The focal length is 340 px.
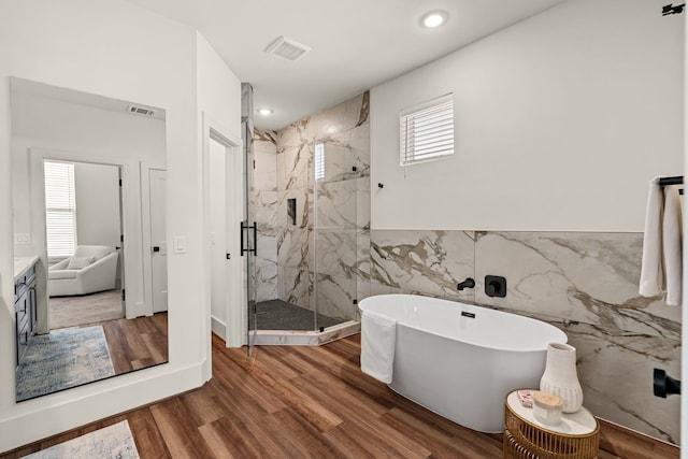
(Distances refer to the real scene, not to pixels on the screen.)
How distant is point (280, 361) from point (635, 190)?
2861 mm

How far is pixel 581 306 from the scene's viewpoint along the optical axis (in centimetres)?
219

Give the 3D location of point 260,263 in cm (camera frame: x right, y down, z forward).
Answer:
(-122, 50, 492)

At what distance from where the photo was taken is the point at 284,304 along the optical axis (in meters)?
4.78

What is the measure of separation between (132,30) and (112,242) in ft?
4.64

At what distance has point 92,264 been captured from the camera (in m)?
2.13

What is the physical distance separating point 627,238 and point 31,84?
358 centimetres

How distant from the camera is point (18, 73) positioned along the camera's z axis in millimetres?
1851

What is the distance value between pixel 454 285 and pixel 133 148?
2.67m

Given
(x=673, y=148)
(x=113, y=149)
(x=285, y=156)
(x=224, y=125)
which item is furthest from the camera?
(x=285, y=156)

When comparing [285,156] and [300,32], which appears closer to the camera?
[300,32]

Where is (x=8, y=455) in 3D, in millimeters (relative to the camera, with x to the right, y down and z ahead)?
(-1812, 1218, 1809)

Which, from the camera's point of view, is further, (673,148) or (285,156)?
(285,156)

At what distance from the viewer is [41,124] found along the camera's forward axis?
1.96 meters

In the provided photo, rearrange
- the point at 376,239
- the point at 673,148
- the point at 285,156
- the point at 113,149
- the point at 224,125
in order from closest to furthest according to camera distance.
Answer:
the point at 673,148 < the point at 113,149 < the point at 224,125 < the point at 376,239 < the point at 285,156

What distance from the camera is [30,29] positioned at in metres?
1.88

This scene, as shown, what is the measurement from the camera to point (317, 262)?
12.8 feet

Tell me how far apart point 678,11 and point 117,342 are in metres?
3.20

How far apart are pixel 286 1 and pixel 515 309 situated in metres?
2.70

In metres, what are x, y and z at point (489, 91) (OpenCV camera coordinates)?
(1.14, -1.08, 2.63)

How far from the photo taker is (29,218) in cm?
190

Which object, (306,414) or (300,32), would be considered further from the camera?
(300,32)

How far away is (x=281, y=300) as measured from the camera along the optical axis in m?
4.99
